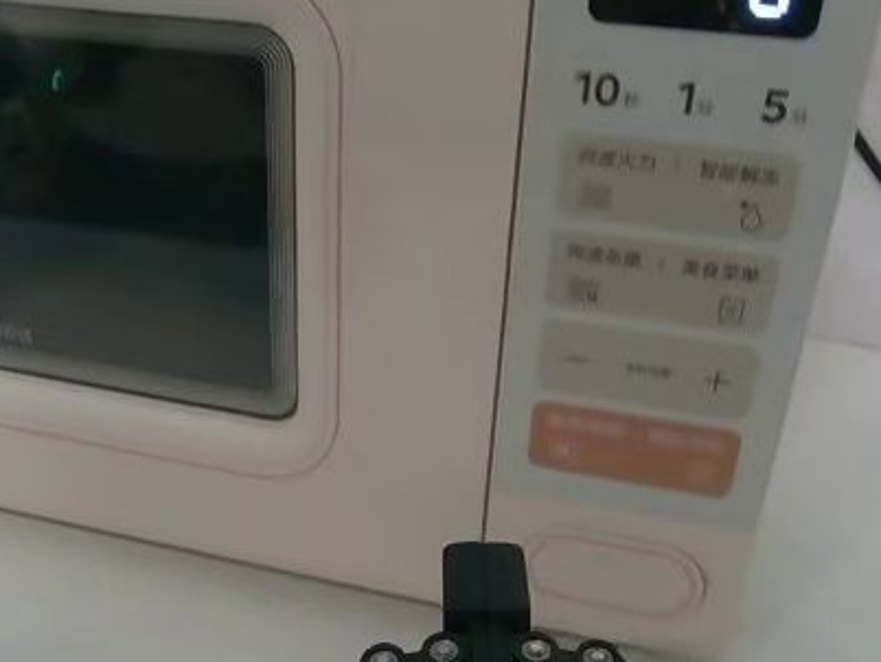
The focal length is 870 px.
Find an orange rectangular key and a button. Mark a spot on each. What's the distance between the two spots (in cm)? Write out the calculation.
Orange rectangular key: pixel (636, 454), depth ≈ 25.1 cm
Button: pixel (616, 573), depth ≈ 26.9 cm
Offset across the image ≈ 4.1 cm
Depth offset = 26.9 - 25.1 = 1.8 cm
Distance = sqrt(offset across the image^2 + depth offset^2) = sqrt(4.1^2 + 1.8^2) = 4.5 cm
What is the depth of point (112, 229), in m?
0.272
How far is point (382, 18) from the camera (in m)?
0.223
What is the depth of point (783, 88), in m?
0.206
